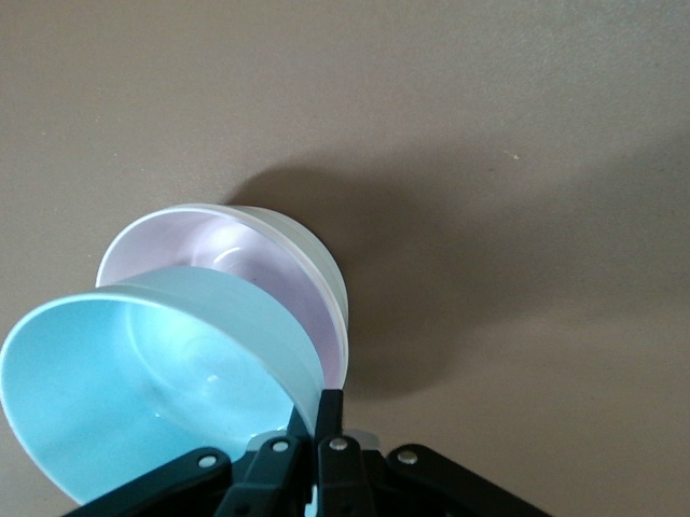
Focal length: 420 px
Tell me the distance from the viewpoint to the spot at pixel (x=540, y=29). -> 158 millimetres
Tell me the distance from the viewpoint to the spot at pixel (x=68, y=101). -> 222 millimetres
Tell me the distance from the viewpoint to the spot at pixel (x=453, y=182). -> 185 millimetres
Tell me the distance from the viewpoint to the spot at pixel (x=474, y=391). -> 215 millimetres
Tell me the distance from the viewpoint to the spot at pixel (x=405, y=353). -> 218 millimetres
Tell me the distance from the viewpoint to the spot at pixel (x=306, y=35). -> 181 millimetres
